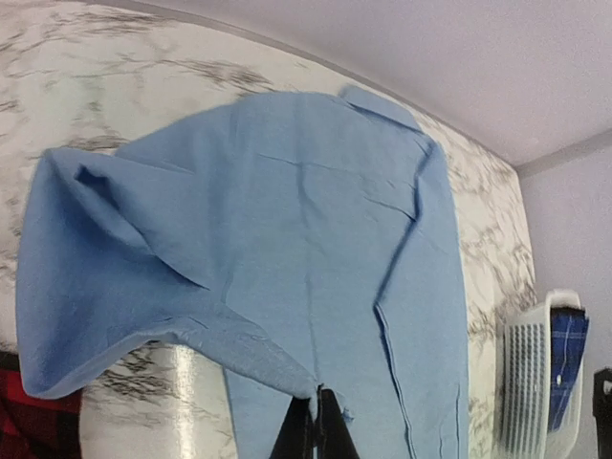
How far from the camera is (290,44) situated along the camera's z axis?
393mm

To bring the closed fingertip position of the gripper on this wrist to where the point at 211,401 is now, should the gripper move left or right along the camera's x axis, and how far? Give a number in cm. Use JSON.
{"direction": "left", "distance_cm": 8.8}

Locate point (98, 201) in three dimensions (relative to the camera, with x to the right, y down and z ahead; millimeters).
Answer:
(-179, -29, 230)

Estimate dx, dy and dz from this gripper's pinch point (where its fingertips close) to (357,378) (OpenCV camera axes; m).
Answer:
(0.047, 0.099, 0.228)

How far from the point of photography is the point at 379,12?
1.128 feet

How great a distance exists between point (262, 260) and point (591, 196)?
77.9 cm

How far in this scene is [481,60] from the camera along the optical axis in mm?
407

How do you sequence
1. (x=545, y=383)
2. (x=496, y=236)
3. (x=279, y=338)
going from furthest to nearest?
1. (x=496, y=236)
2. (x=545, y=383)
3. (x=279, y=338)

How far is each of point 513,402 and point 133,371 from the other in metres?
0.576

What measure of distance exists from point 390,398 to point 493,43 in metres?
0.507

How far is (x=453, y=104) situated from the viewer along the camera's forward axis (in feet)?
1.716

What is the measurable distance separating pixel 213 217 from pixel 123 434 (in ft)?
0.689

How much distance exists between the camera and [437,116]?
546 millimetres

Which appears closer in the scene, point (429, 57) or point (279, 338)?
point (279, 338)

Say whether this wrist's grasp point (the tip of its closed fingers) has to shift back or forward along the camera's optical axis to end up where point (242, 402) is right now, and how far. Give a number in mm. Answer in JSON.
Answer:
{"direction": "forward", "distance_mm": 167}

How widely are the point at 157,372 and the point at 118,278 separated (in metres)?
0.084

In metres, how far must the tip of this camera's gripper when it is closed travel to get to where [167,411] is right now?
0.203

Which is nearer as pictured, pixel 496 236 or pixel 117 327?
pixel 117 327

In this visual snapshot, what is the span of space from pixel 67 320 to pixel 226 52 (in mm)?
331

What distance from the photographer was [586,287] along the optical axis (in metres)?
0.562

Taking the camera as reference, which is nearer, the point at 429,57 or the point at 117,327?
the point at 117,327

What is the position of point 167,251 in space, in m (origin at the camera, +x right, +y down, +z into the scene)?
(-0.123, 0.014, 0.256)

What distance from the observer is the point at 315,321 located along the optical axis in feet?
1.031

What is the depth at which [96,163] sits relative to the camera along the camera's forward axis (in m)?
0.231

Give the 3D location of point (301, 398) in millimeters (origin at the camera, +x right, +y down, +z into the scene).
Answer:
(-3, 45, 82)

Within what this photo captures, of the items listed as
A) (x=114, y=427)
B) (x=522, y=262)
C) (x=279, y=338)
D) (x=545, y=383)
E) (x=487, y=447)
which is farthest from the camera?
(x=522, y=262)

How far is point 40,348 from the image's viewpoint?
0.579 feet
